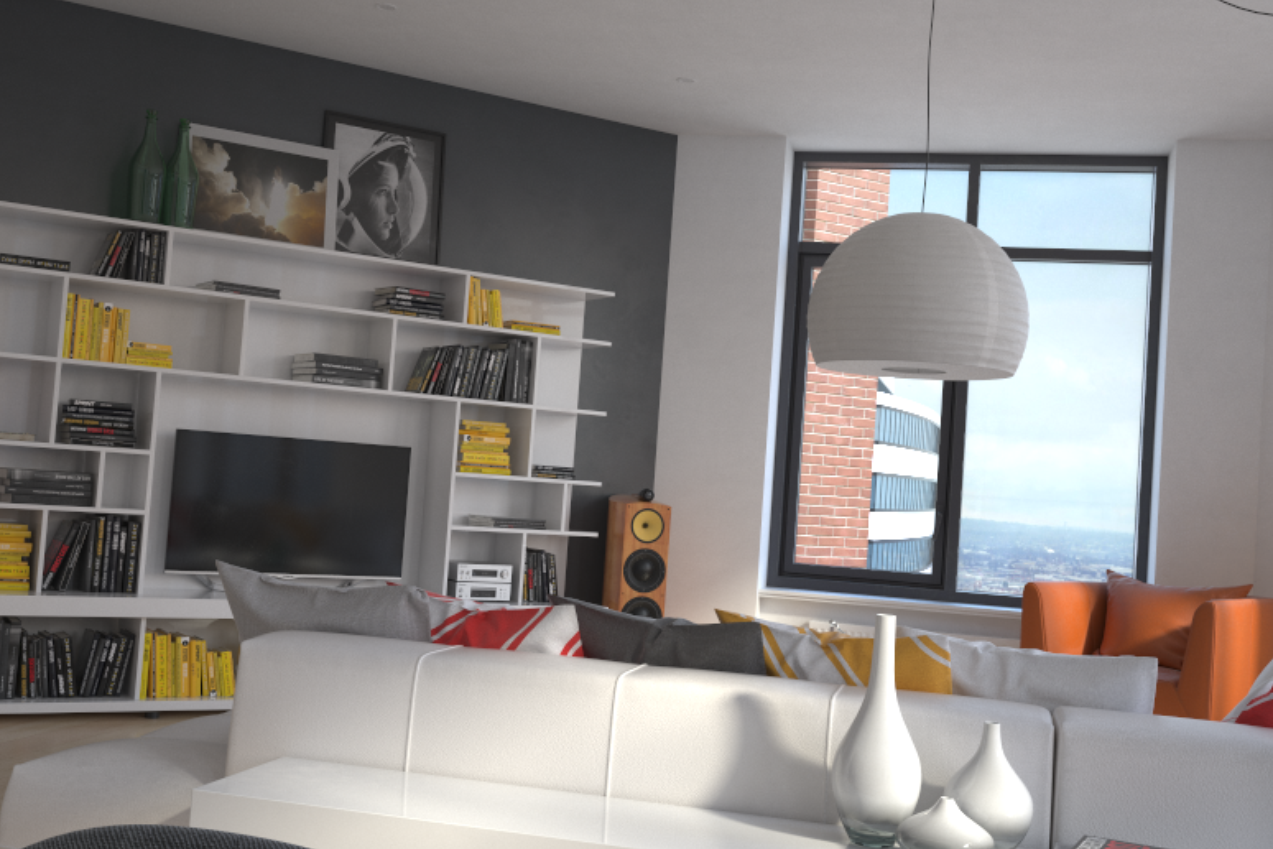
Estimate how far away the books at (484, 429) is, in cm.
709.8
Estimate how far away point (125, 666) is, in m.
6.078
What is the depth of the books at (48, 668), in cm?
595.1
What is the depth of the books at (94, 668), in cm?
602.6
